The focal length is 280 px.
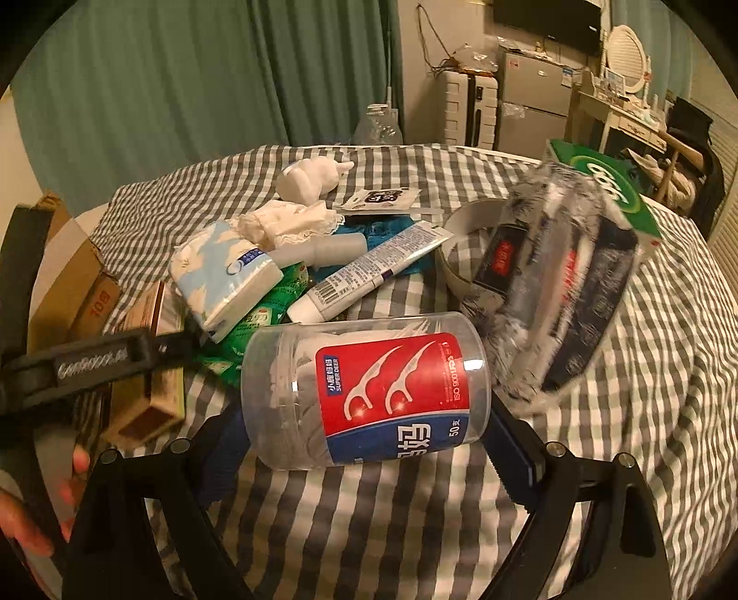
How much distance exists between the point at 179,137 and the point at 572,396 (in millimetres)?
1452

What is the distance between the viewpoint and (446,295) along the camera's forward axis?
0.179 metres

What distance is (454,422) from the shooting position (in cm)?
8.6

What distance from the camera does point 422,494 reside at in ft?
0.377

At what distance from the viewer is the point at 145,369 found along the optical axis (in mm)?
96

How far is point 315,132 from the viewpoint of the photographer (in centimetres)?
171.4

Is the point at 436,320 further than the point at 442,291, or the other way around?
the point at 442,291

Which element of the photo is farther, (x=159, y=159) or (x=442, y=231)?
(x=159, y=159)

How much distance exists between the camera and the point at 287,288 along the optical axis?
6.20 inches

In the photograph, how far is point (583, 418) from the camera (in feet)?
0.406

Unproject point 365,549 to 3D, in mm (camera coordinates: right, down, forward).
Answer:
(-2, 113, 98)

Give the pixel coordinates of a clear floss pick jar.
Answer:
[365, 393]

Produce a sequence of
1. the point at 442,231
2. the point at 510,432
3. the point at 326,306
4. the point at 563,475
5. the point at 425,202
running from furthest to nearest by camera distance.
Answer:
the point at 425,202
the point at 442,231
the point at 326,306
the point at 510,432
the point at 563,475

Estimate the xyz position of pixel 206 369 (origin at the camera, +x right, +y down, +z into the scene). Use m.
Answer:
(-0.106, 0.039, 0.162)

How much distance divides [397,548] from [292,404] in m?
0.092

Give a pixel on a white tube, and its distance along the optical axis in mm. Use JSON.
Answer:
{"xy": [369, 273], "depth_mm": 161}

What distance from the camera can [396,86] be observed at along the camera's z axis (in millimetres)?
1367

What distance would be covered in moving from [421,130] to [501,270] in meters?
1.837

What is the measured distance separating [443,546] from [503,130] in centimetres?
159.4
